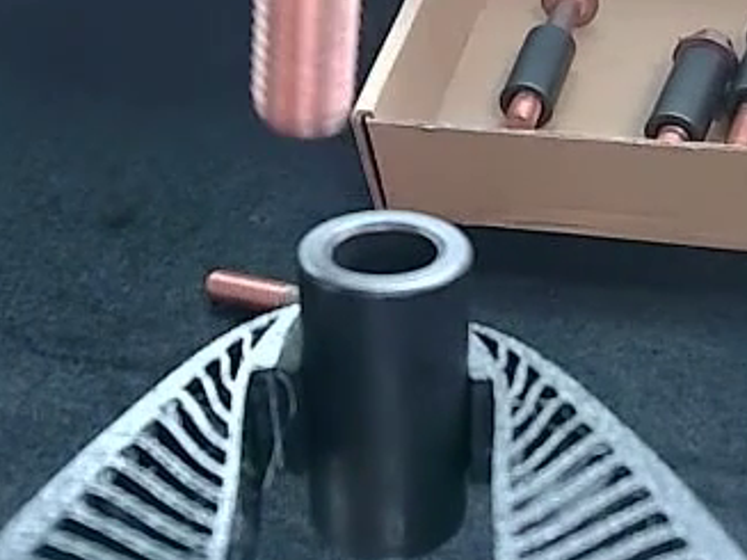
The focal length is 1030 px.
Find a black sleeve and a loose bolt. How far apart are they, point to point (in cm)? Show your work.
Black sleeve: pixel (384, 387), depth ≈ 11.4 cm
Loose bolt: pixel (250, 289), depth ≈ 30.0 cm
Gap in the image plane ≈ 4.4 cm
Depth gap = 30.0 - 11.4 = 18.6 cm
Total distance = √(gap in the image plane² + depth gap²) = √(4.4² + 18.6²) = 19.1 cm
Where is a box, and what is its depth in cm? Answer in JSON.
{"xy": [643, 181], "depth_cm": 27.6}
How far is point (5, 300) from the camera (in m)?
0.322
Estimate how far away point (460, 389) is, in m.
0.119
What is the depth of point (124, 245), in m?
0.332
